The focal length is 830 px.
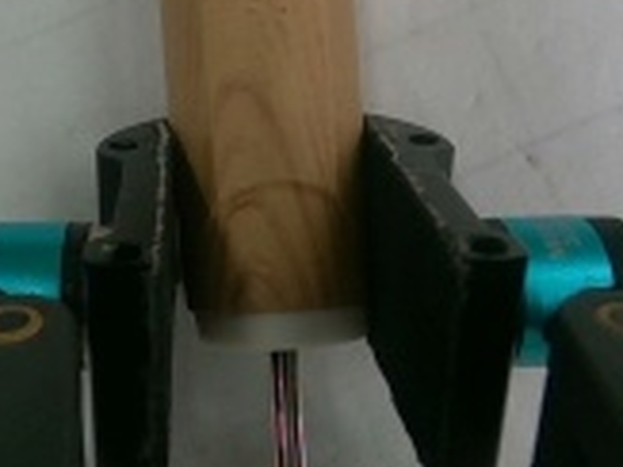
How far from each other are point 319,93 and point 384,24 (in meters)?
0.030

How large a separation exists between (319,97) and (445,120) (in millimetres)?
32

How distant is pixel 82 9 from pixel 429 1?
0.047 metres

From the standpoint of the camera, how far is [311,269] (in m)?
0.089

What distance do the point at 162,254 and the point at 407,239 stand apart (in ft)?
0.075

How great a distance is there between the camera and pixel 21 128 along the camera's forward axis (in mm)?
108

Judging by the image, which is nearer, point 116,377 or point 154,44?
point 116,377

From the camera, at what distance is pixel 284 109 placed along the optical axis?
0.285ft

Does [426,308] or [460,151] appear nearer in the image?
[426,308]

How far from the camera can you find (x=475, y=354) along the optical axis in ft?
0.241

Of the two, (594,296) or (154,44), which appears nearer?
(594,296)

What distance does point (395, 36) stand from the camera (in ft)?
0.370

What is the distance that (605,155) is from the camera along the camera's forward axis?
118 millimetres

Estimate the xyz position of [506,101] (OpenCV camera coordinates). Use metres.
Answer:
(0.026, -0.018, 0.116)

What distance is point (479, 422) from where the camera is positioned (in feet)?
0.251

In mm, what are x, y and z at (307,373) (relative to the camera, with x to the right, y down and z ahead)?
(-1, 19, 116)

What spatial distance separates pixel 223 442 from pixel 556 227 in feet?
0.178

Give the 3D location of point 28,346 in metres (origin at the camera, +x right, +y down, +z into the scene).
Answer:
(-0.022, 0.009, 0.063)

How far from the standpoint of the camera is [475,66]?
115mm

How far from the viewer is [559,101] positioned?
117 mm
